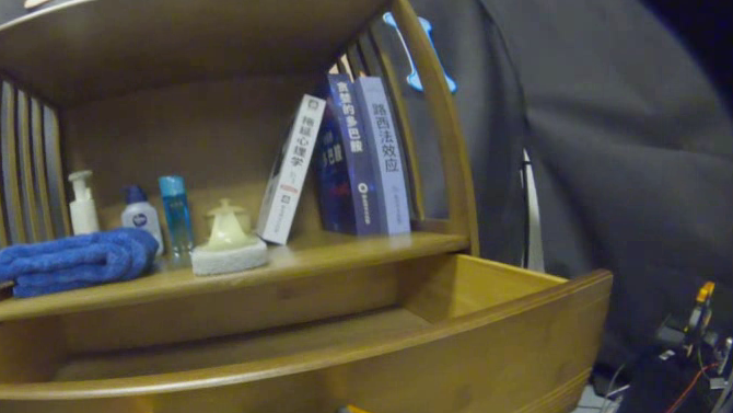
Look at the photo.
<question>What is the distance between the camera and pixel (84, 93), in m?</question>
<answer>0.480 metres</answer>
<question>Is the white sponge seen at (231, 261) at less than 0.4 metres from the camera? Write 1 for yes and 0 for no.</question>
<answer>1</answer>
